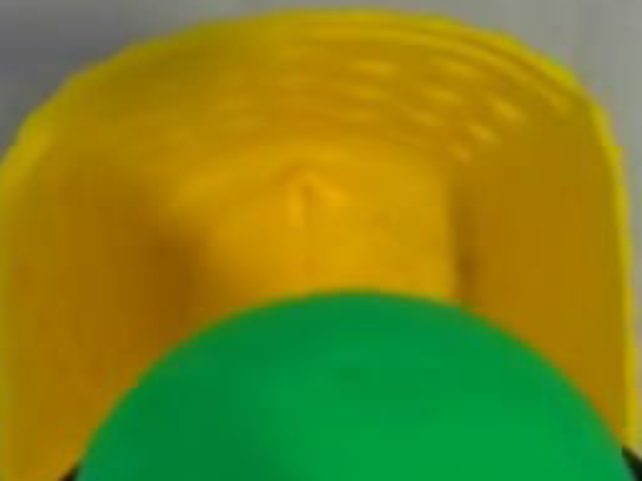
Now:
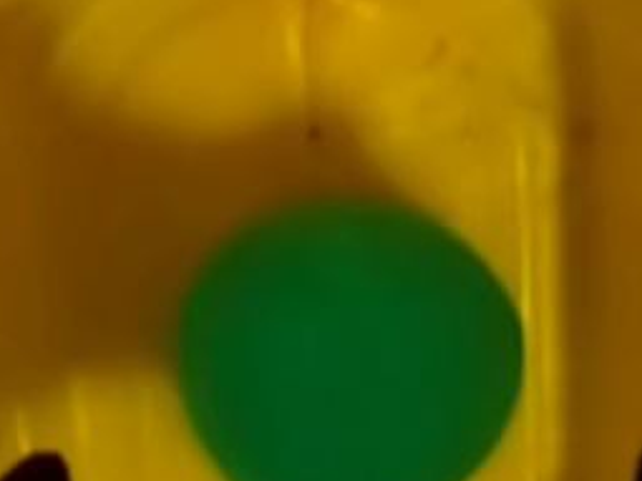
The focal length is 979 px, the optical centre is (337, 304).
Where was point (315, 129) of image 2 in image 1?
[311, 265]
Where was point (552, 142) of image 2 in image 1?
[448, 270]
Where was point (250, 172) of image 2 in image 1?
[274, 288]
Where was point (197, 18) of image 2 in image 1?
[246, 199]
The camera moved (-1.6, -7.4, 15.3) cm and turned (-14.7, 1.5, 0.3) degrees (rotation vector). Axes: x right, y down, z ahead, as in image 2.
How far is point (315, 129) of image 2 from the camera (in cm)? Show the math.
In image 1: (311, 265)
Lens distortion: small
Without the rotation = (311, 265) rotated by (14.7, -1.5, -0.3) degrees = (283, 5)
Disparity in y = 5 - 129 = -124 px
Pixels from centre = 5 - 304 = -299 px
Depth = (focal length * move down - pixels from centre * move ahead) / disparity = (979 * (-7.4) - (-299) * 15.3) / (-124) = (-7244.6 - (-4574.7)) / (-124) = -2669.9 / (-124) = 21.5 cm
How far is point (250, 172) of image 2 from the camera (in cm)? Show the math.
In image 1: (274, 288)
Lens distortion: small
Without the rotation = (274, 288) rotated by (14.7, -1.5, -0.3) degrees = (244, 30)
Disparity in y = 30 - 172 = -142 px
Pixels from centre = 30 - 304 = -274 px
Depth = (focal length * move down - pixels from centre * move ahead) / disparity = (979 * (-7.4) - (-274) * 15.3) / (-142) = (-7244.6 - (-4192.2)) / (-142) = -3052.4 / (-142) = 21.5 cm
